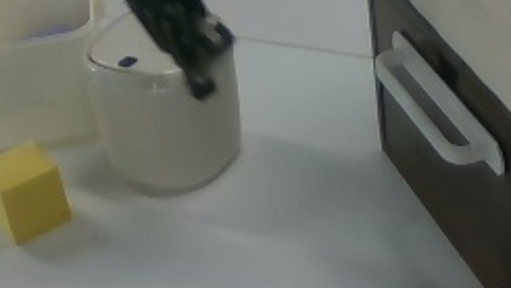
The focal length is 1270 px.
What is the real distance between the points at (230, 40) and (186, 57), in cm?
5.6
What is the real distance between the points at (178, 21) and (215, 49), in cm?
4.0
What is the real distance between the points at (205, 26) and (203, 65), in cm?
3.9
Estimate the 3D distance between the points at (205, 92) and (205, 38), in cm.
8.6
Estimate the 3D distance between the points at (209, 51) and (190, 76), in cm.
7.9
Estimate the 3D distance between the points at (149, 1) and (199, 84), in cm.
12.1
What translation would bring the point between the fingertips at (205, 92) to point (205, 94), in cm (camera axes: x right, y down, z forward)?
0.1, 0.2, -1.7
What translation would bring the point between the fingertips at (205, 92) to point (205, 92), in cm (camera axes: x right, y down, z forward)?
0.1, 0.0, -1.9
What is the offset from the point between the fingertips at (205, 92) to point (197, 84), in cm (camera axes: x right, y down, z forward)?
-0.7, -0.7, -2.0
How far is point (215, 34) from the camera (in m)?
1.021
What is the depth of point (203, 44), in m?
1.029
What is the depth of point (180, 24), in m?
1.029
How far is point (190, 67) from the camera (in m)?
1.074
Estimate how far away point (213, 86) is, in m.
1.103
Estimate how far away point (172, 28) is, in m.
1.035
